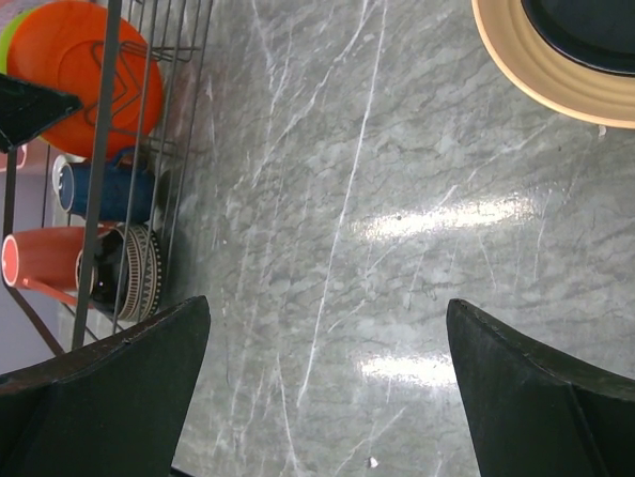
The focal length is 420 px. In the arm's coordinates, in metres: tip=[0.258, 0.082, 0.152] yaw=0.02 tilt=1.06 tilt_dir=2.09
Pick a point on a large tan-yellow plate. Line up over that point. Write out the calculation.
Large tan-yellow plate: at (583, 93)
Going straight down, the gripper lands at: (484, 285)
Error right in the picture ≈ 0.057 m
Error up in the picture ≈ 0.099 m
Picture right, in the arm's axes = (cos(yaw), sin(yaw)) = (cos(0.02), sin(0.02)) = (1.000, 0.020)
Picture up, in the arm's axes = (-sin(yaw), cos(yaw)) = (-0.020, 1.000)
Move = error right * picture right + error up * picture up = 0.057 * (1.000, 0.020) + 0.099 * (-0.020, 1.000) = (0.055, 0.100) m
New position = tip + move = (0.258, 0.082) + (0.055, 0.100) = (0.313, 0.182) m
Length of the move = sqrt(0.055^2 + 0.100^2) = 0.114 m
Lined up before moving (within 0.02 m)? 0.114 >= 0.02, so no
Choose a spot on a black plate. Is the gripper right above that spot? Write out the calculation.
Black plate: at (623, 37)
Going straight down, the gripper lands at: (484, 285)
Error right in the picture ≈ 0.074 m
Error up in the picture ≈ 0.121 m
Picture right, in the arm's axes = (cos(yaw), sin(yaw)) = (cos(0.02), sin(0.02)) = (1.000, 0.020)
Picture up, in the arm's axes = (-sin(yaw), cos(yaw)) = (-0.020, 1.000)
Move = error right * picture right + error up * picture up = 0.074 * (1.000, 0.020) + 0.121 * (-0.020, 1.000) = (0.072, 0.122) m
New position = tip + move = (0.258, 0.082) + (0.072, 0.122) = (0.330, 0.204) m
Length of the move = sqrt(0.072^2 + 0.122^2) = 0.142 m
Lined up (within 0.02 m)? 0.142 >= 0.02, so no
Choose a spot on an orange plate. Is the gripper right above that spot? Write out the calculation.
Orange plate: at (56, 48)
Going straight down, the gripper lands at: (484, 285)
Error right in the picture ≈ -0.351 m
Error up in the picture ≈ 0.209 m
Picture right, in the arm's axes = (cos(yaw), sin(yaw)) = (cos(0.02), sin(0.02)) = (1.000, 0.020)
Picture up, in the arm's axes = (-sin(yaw), cos(yaw)) = (-0.020, 1.000)
Move = error right * picture right + error up * picture up = -0.351 * (1.000, 0.020) + 0.209 * (-0.020, 1.000) = (-0.355, 0.202) m
New position = tip + move = (0.258, 0.082) + (-0.355, 0.202) = (-0.097, 0.284) m
Length of the move = sqrt((-0.355)^2 + 0.202^2) = 0.408 m
Lined up (within 0.02 m)? 0.408 >= 0.02, so no
